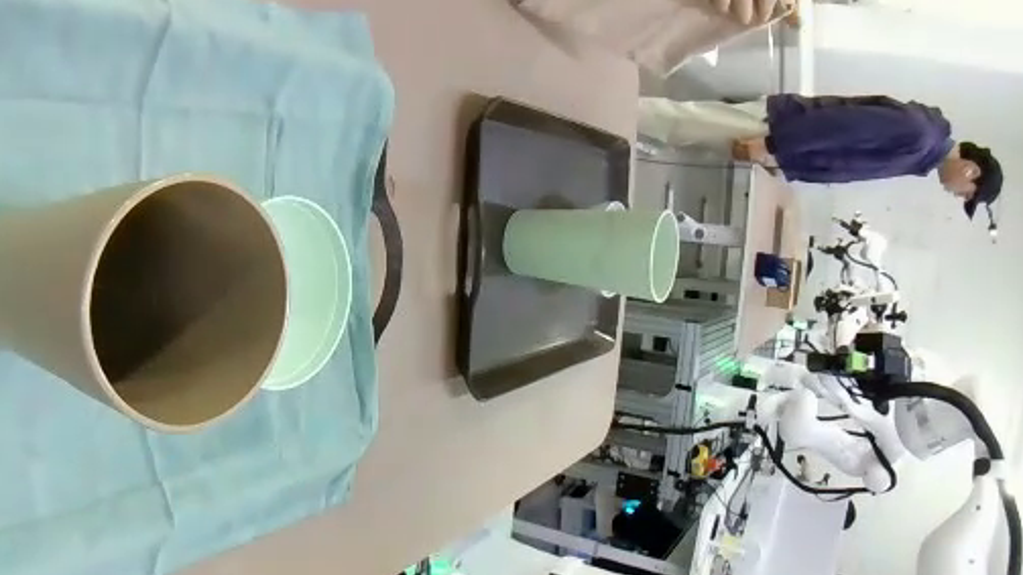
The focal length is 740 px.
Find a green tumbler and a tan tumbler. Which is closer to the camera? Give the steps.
Green tumbler: at (623, 250), depth ≈ 64.4 cm
Tan tumbler: at (139, 289), depth ≈ 31.4 cm
Compare the depths: 31.4 < 64.4
Closer: tan tumbler
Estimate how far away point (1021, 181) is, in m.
3.382
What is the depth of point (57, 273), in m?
0.215
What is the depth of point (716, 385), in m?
2.465
